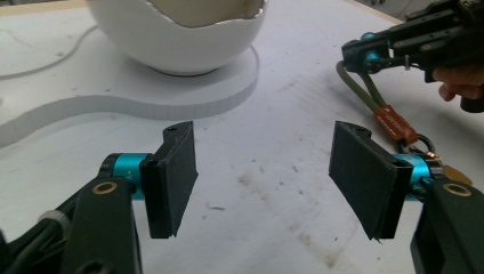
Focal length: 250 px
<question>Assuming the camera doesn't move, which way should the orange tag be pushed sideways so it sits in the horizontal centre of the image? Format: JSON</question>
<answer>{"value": "left"}</answer>
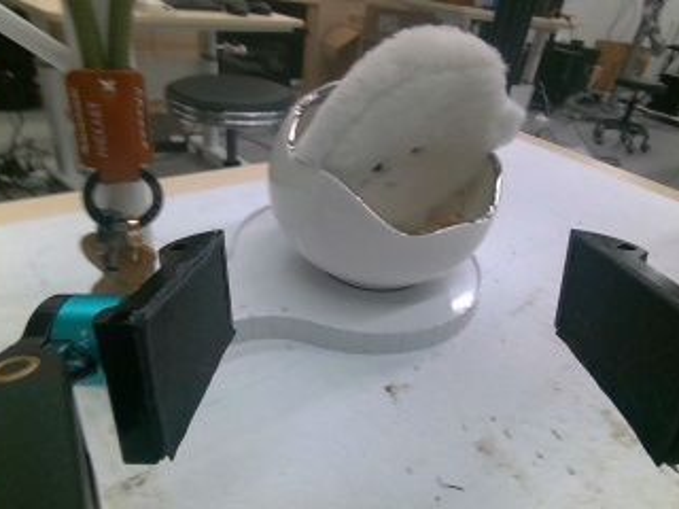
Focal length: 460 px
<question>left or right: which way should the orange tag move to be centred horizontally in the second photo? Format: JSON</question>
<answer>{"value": "right"}</answer>
